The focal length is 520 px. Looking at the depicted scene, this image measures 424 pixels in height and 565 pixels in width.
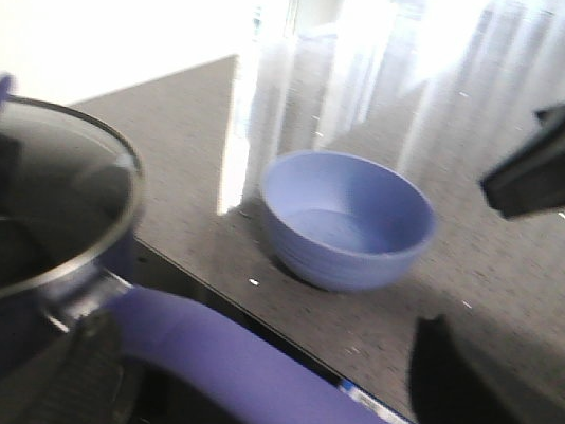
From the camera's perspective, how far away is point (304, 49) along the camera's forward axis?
907 millimetres

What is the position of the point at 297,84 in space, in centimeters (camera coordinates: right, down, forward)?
(2.3, -19.2, 77.8)

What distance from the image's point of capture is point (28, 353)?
0.732ft

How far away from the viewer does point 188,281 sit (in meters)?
0.42

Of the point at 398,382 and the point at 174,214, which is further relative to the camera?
the point at 174,214

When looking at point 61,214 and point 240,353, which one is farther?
point 61,214

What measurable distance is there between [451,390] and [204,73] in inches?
27.78

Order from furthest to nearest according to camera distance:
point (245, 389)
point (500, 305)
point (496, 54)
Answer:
point (496, 54) → point (500, 305) → point (245, 389)

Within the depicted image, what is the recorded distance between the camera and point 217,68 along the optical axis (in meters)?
0.77

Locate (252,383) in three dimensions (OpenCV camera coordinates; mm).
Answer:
(-10, 58, 178)

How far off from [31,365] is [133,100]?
59.2 centimetres

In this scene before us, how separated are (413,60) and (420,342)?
3.054 feet

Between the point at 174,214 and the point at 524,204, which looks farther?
the point at 174,214

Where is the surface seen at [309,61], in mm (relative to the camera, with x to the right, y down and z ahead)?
(44, -248, 860)

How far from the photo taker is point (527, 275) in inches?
20.08

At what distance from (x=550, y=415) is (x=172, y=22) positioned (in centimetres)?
68.5

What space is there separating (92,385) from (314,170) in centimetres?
40.1

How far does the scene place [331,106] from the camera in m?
0.74

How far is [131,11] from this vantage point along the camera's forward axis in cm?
61.2

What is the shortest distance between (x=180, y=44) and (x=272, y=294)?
430 mm

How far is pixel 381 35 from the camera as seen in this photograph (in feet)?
3.45

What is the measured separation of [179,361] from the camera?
0.18 meters

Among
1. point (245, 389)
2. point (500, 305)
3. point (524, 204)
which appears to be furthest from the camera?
point (500, 305)
